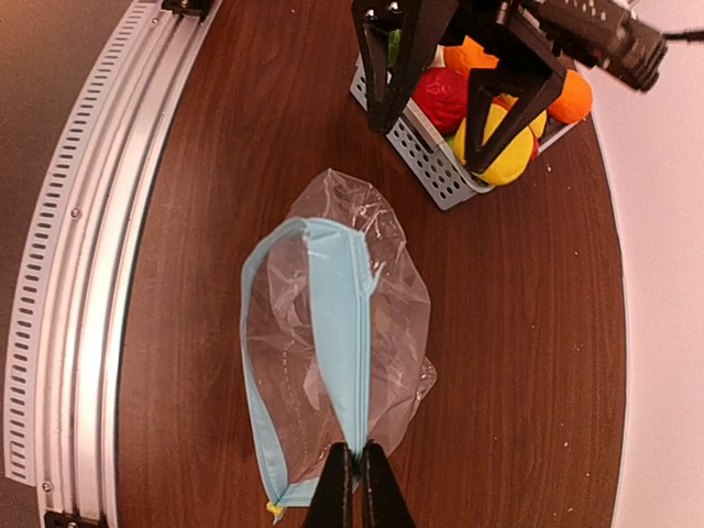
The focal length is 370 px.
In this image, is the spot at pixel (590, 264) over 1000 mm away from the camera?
No.
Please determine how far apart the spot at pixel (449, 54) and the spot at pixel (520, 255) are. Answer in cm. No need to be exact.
27
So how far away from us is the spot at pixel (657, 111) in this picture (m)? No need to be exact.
0.50
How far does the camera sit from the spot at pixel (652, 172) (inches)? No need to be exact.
20
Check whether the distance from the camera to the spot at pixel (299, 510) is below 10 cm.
No.
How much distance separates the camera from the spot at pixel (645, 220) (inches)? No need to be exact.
20
